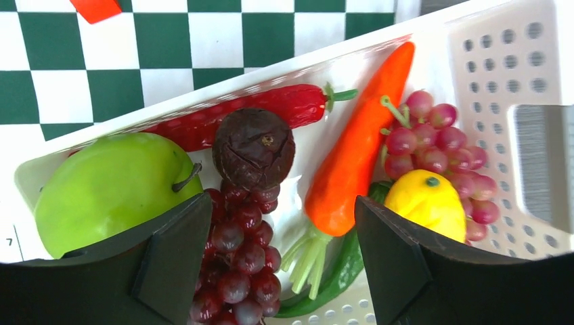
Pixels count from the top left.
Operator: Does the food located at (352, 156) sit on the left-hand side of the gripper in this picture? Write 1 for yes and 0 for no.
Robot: 0
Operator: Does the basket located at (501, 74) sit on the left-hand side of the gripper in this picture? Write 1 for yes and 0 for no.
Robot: 0
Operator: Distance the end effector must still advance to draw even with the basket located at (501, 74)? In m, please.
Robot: Something like 0.077 metres.
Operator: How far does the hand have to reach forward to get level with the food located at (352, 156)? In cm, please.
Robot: The food located at (352, 156): 5.3 centimetres.
